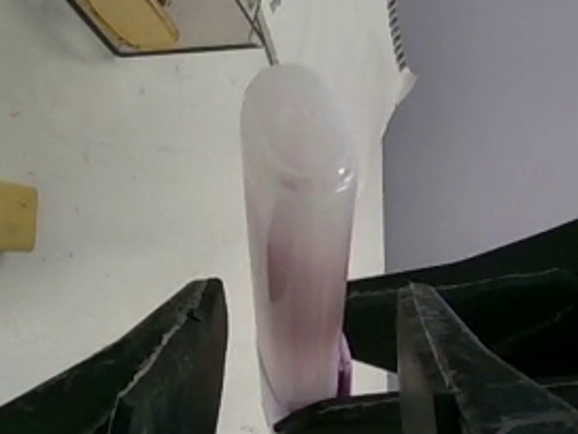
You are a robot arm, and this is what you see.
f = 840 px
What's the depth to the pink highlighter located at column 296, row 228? 14.5 centimeters
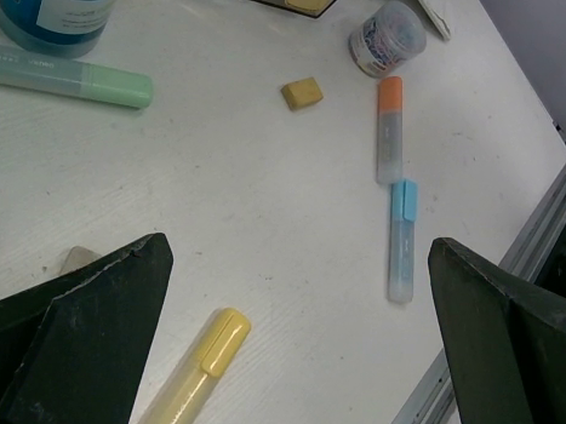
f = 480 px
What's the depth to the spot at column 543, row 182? 61.5 centimeters
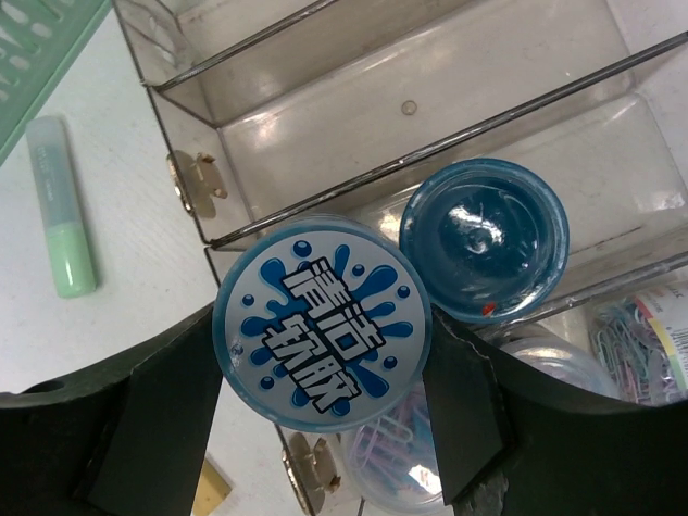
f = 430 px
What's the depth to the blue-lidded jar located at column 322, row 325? 11.8 centimeters
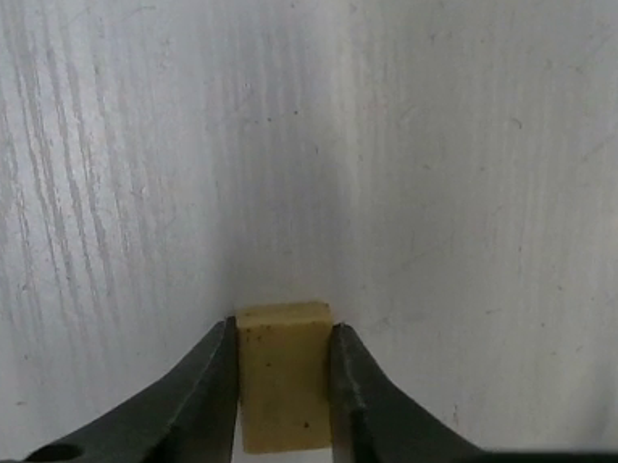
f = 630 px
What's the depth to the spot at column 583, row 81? 14.3 centimeters
